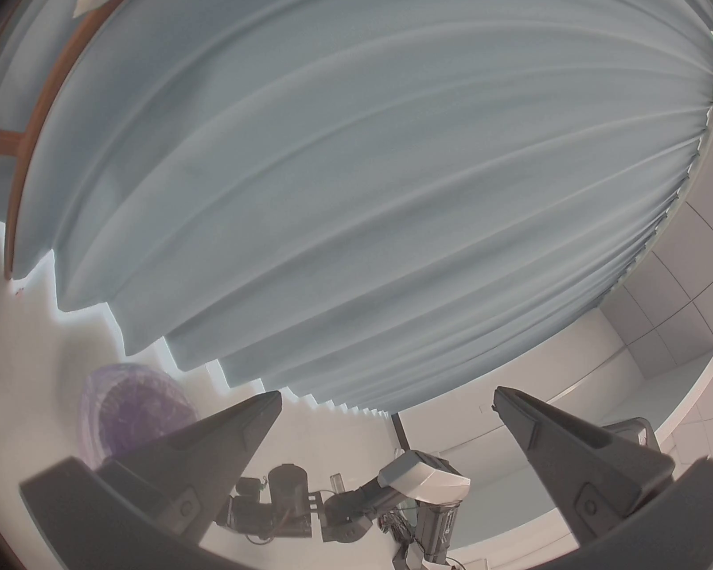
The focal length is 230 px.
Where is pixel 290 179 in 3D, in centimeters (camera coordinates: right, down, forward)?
(-9.7, -15.1, 31.0)

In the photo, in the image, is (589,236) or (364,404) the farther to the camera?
(364,404)

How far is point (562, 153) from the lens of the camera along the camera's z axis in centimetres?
34.6

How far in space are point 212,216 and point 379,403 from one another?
1.76 m

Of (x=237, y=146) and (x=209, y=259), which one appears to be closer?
(x=237, y=146)

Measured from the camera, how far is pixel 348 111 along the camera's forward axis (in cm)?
27.0

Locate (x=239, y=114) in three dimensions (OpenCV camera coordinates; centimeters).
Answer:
(-13.7, -18.9, 21.0)

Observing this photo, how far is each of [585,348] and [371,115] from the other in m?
3.01

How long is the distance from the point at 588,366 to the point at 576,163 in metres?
2.63

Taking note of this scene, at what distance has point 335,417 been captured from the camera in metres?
1.34

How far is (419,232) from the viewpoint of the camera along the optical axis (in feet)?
1.39

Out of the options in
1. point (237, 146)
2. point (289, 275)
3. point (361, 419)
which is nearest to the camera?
point (237, 146)

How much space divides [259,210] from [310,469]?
1.11 meters

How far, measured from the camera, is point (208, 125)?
0.20m

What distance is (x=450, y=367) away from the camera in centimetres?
136.5

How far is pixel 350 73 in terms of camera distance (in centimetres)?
21.9

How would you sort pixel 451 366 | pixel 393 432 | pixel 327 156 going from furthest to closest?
1. pixel 393 432
2. pixel 451 366
3. pixel 327 156

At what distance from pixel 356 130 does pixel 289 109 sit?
0.10 meters

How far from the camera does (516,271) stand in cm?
65.6

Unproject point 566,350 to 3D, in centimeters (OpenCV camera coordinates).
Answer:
(223.6, 73.7, 182.1)

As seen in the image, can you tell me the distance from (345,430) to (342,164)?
1564 mm

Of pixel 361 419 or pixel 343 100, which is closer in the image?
pixel 343 100

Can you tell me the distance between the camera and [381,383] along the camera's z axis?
1239 millimetres
